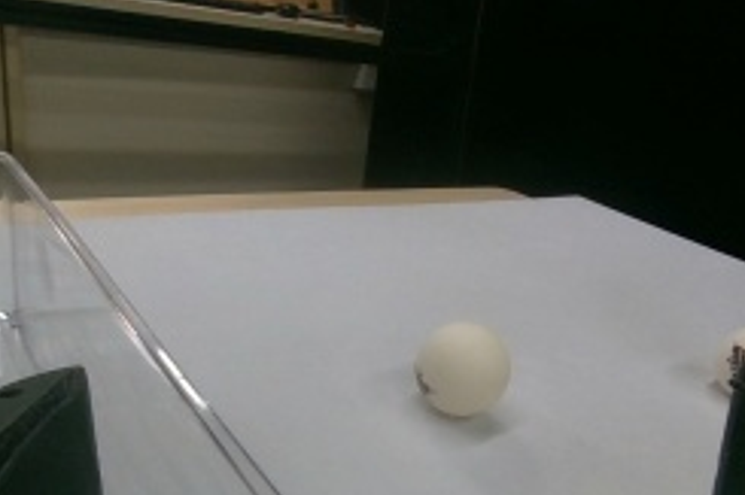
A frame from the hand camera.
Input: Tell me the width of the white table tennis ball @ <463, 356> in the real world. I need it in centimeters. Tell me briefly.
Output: Looks like 3.9 centimetres.
